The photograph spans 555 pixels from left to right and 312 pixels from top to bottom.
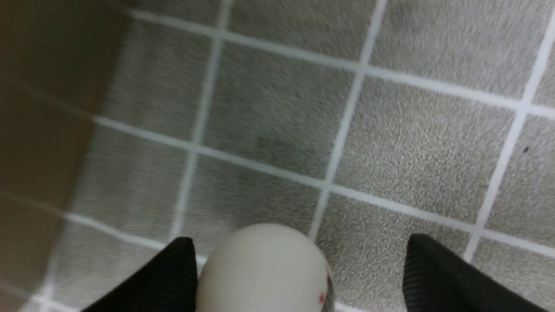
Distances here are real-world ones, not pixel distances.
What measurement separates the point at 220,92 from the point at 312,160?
4.1 centimetres

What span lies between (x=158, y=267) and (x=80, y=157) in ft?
0.264

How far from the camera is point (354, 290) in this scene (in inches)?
5.53

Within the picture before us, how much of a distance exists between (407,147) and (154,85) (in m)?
0.092

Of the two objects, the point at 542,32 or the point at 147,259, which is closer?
the point at 542,32

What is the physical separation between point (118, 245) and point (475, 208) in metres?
0.132

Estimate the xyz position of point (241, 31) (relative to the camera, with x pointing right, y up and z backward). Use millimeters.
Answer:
(-15, 45, -135)

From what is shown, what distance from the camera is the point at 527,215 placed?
0.126m

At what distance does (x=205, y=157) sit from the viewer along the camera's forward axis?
0.144 metres

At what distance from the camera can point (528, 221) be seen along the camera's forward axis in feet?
0.413

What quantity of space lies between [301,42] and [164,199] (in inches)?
3.03

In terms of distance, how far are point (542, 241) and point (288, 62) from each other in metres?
0.100

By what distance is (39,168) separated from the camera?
5.85 inches

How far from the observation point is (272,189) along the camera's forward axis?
0.463ft

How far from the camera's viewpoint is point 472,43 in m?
0.122

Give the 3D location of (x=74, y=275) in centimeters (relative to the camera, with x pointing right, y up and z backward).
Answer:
(-8.7, -4.6, -16.2)

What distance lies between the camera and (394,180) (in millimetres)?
132

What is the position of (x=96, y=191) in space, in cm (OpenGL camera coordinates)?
(-7.3, -1.1, -15.3)

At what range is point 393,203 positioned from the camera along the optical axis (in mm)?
133
